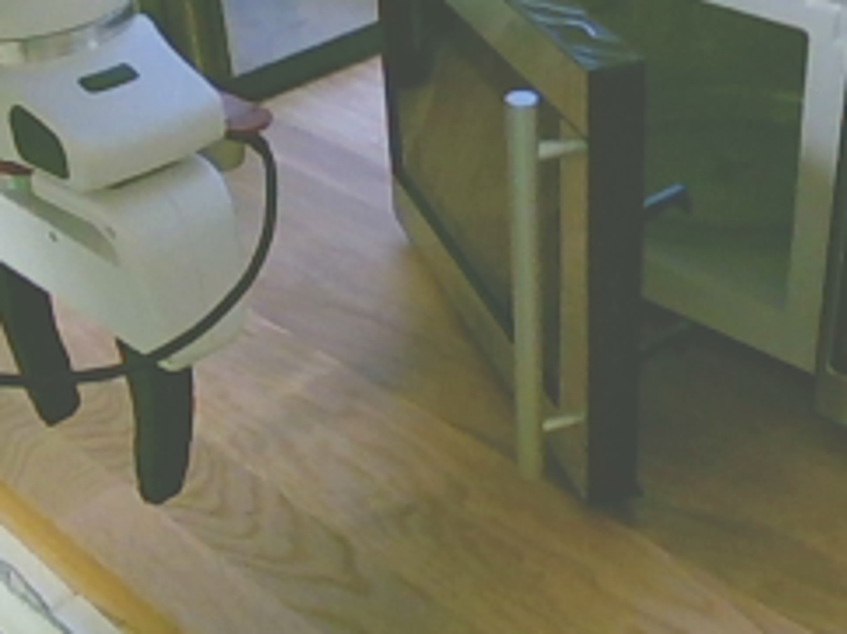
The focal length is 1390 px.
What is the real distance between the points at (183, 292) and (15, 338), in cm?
16.8
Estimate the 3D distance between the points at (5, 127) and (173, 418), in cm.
14.9
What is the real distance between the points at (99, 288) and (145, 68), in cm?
9.0
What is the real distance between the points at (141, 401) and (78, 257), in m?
0.07
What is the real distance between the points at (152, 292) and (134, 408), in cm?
9.2
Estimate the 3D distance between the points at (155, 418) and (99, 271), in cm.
7.8
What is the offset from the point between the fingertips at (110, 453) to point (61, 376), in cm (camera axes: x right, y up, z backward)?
-2.8, 3.5, -1.3
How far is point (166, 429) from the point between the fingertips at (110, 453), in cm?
6.8
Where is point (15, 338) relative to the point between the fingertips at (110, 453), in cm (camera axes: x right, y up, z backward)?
-4.2, 5.4, 0.4
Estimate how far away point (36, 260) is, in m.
0.58
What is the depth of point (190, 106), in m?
0.51
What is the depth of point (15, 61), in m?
0.51
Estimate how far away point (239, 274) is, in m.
0.54
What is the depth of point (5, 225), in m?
0.58
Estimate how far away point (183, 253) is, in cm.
51.6
